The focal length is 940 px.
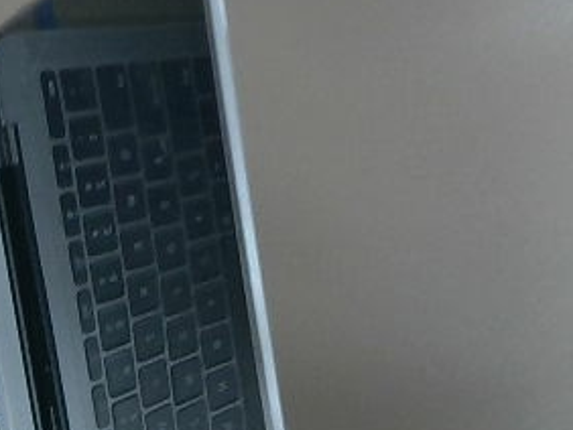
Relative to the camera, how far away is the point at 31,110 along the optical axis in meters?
0.354

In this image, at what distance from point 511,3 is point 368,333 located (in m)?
0.144

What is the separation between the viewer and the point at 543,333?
401 mm

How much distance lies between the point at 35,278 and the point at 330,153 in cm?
12.5

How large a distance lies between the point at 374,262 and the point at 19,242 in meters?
0.141

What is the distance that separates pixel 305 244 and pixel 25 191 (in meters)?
0.113

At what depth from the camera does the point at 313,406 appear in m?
0.391

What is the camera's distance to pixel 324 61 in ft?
1.225

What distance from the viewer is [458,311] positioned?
0.394m

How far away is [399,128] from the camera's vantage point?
1.249 feet

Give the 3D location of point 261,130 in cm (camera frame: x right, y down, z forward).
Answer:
(-1.0, -3.3, 37.3)

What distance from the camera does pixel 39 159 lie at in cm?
35.5

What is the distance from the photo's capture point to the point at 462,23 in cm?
37.9

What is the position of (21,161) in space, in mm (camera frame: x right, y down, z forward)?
(-101, -20, 353)

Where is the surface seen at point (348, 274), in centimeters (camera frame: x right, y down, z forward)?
(2.4, 2.4, 38.6)

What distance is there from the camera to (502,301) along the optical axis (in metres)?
0.396

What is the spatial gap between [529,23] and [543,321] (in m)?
0.121
